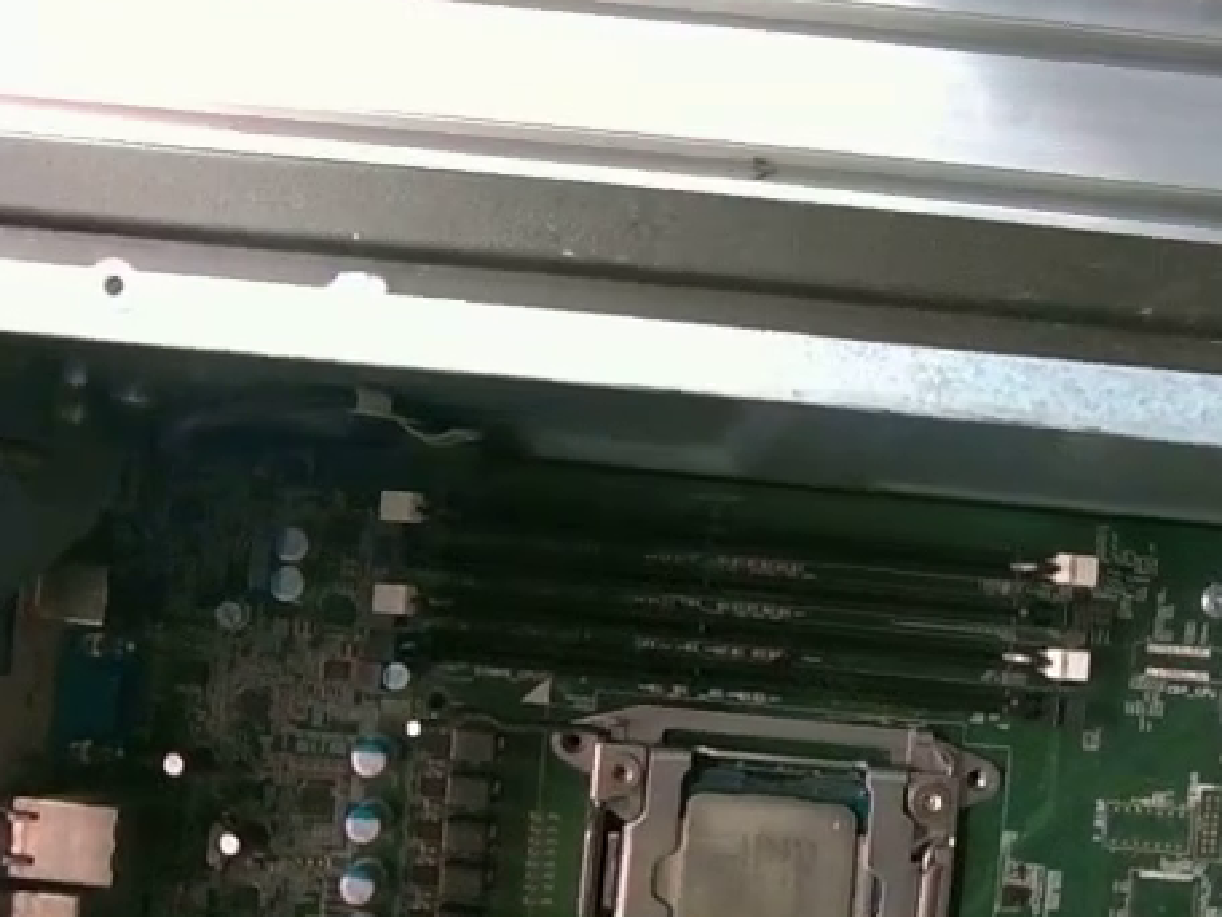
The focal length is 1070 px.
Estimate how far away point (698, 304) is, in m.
0.10
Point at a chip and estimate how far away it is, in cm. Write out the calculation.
Pixel: (762, 862)
Opposite edges: (664, 883), (854, 897)
Size in the image = sqrt((854 - 664)^2 + (897 - 883)^2) = 191 px
True size ≈ 4.2 cm
Depth = focal length * true size / size in the image = 1070 * 4.2 / 191 = 23.5 cm
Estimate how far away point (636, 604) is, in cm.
24.5
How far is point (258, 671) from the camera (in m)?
0.25
